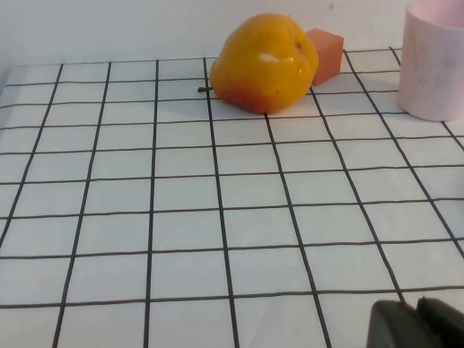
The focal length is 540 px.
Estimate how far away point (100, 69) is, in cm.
56.2
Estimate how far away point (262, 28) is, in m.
0.442
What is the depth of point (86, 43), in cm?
56.2
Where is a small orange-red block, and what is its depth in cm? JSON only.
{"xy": [326, 54], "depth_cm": 51.6}
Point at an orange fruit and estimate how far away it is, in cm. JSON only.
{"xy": [264, 63], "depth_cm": 44.1}
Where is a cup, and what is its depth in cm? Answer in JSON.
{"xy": [443, 56], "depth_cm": 43.0}
